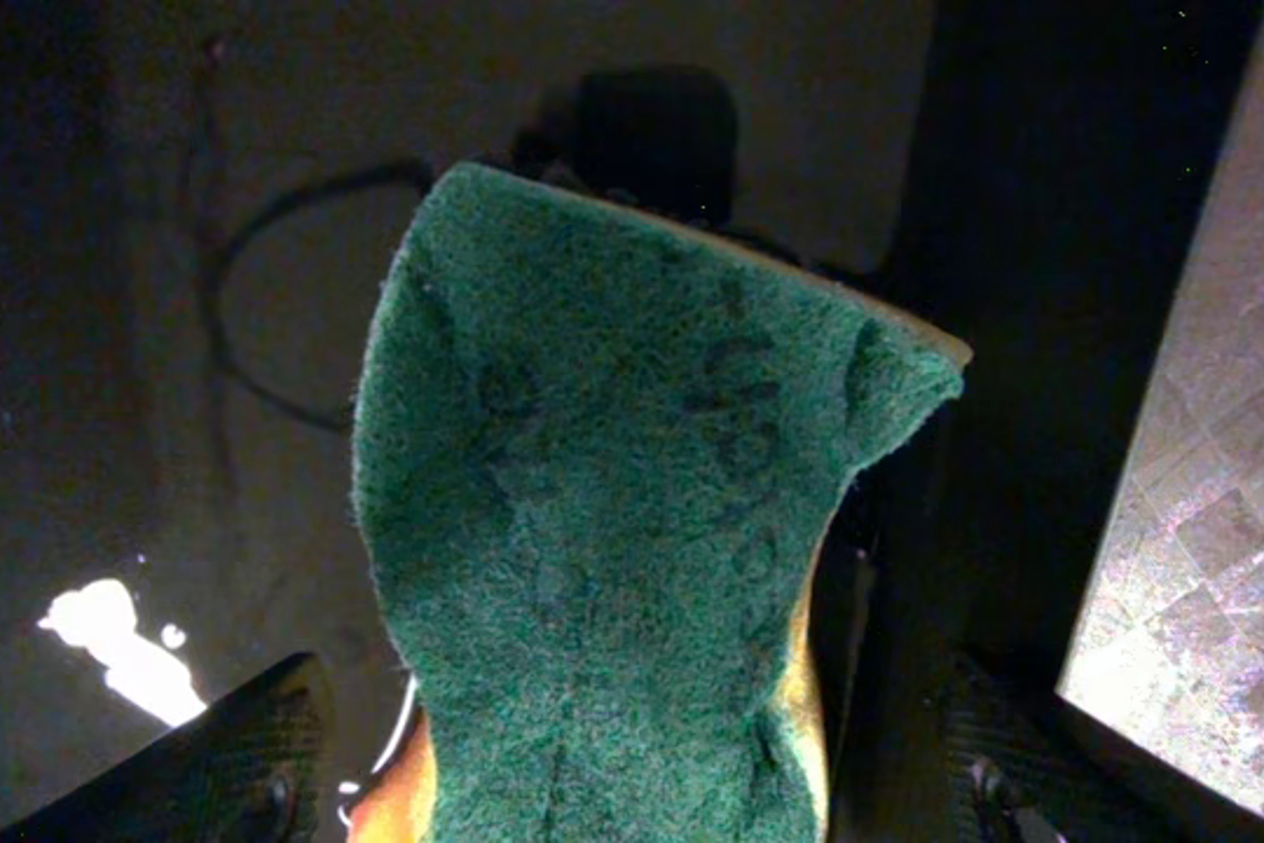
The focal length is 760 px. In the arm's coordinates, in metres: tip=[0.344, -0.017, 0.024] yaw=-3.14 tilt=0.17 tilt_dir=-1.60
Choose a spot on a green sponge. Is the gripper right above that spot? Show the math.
Green sponge: at (614, 516)
Going straight down, the gripper lands at: (635, 685)
Gap right in the image ~ -0.003 m
Gap up in the image ~ 0.021 m
Image right, in the arm's axes = (cos(yaw), sin(yaw)) = (cos(-3.14), sin(-3.14)) = (-1.000, -0.002)
Image up, in the arm's axes = (-sin(yaw), cos(yaw)) = (0.002, -1.000)
Move = gap right * image right + gap up * image up = -0.003 * (-1.000, -0.002) + 0.021 * (0.002, -1.000) = (0.003, -0.021) m
Target = tip + move = (0.344, -0.017) + (0.003, -0.021) = (0.347, -0.038) m
Distance to move = sqrt(0.003**2 + (-0.021)**2) = 0.021 m
Lined up (within 0.02 m)? 0.021 >= 0.02, so no
